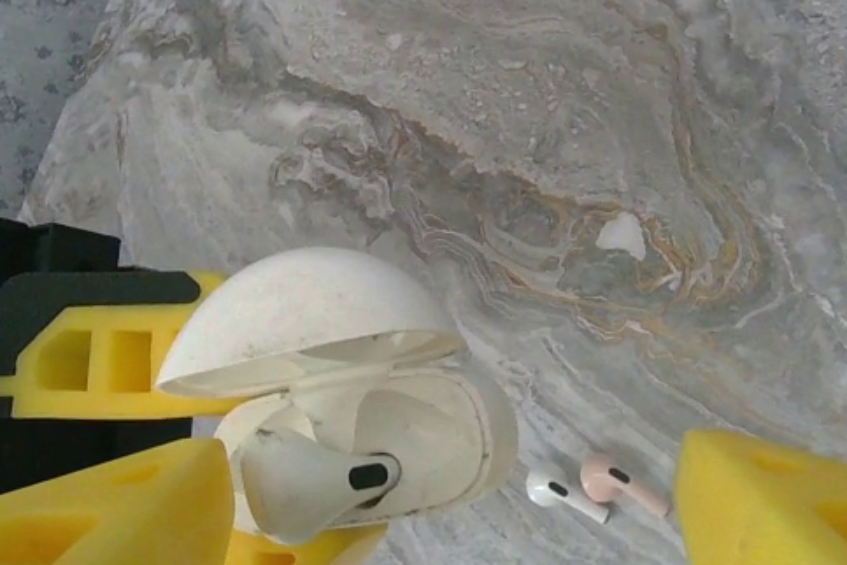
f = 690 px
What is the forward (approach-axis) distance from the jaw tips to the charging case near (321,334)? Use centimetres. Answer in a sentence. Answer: In the gripper's forward direction, the gap from the tips to the charging case near (321,334) measures 0.6 cm.
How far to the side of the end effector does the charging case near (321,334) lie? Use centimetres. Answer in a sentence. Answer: Laterally, the charging case near (321,334) lies away from the gripper tips by 1.8 cm left.
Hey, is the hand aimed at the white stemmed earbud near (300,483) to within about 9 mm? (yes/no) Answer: no
